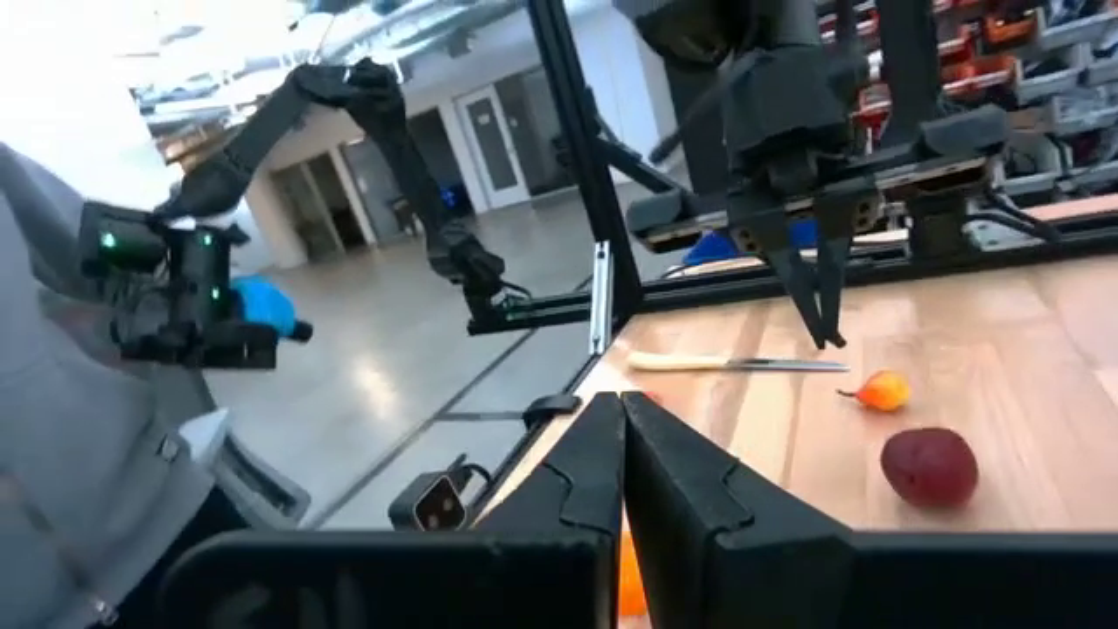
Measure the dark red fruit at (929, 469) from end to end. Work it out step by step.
Physical span ~ 4.3 cm
Endpoints: (929, 428), (929, 507)
Span in pixels = 507 - 428 = 79 px
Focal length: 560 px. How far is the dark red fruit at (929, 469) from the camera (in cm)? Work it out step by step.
Depth = focal length * physical span / span in pixels = 560 * 4.3 / 79 = 30.5 cm
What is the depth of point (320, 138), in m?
5.067
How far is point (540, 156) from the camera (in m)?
5.023
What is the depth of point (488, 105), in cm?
495.4
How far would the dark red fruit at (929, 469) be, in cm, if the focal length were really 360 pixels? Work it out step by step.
Depth = focal length * physical span / span in pixels = 360 * 4.3 / 79 = 19.6 cm
